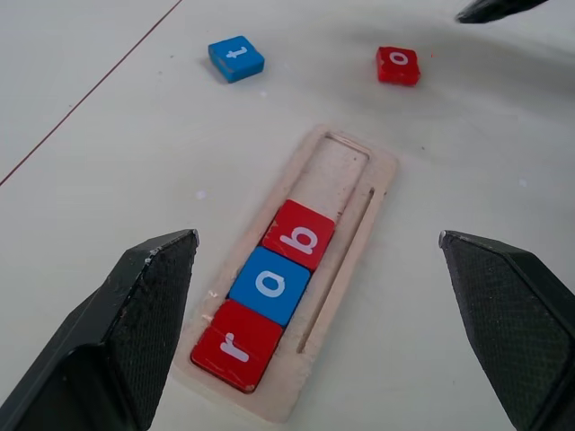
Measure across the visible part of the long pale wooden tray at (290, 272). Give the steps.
Actual span: about 6.2 cm
Opposite edges: (232, 247), (343, 295)
Apparent span = sqrt((343 - 232)^2 + (295 - 247)^2) = 121 px
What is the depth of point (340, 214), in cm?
20.2
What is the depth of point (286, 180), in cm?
20.7
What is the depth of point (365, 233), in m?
0.200
